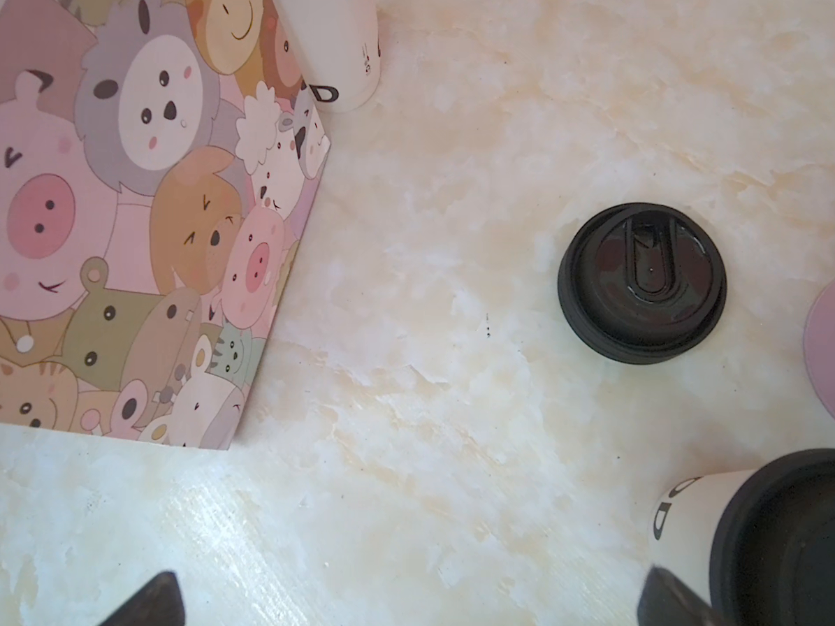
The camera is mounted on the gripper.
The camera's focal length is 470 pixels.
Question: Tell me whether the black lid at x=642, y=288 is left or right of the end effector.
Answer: Right

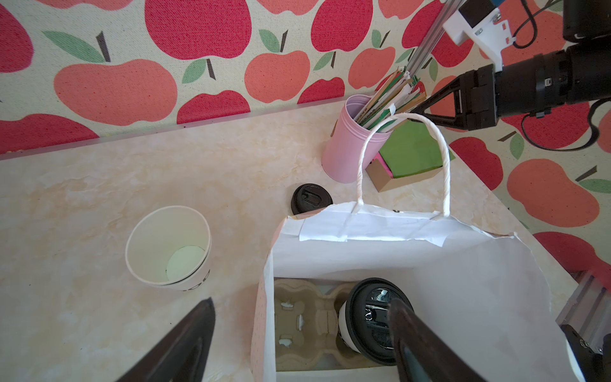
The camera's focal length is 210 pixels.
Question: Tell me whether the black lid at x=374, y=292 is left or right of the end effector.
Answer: Right

